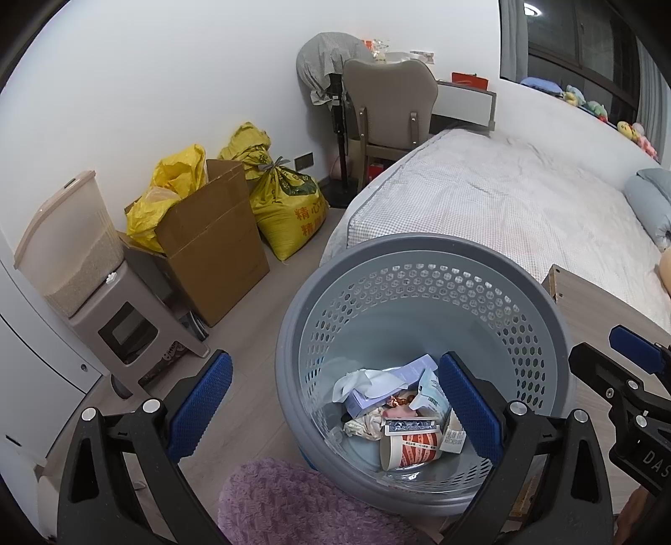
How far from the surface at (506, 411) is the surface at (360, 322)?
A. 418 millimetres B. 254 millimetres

B.

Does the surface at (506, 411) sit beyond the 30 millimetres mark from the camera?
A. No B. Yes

B.

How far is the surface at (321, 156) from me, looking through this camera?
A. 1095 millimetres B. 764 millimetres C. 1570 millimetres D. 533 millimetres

C.

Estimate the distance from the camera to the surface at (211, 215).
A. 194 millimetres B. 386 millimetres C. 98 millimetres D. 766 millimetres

D.

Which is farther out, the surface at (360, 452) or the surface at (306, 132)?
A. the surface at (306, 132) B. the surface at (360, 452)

A.

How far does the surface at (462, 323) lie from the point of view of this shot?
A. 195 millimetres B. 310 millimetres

B.

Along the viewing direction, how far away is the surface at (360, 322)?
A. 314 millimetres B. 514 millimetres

A.

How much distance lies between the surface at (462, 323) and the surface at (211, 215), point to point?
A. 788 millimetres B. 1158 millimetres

A.

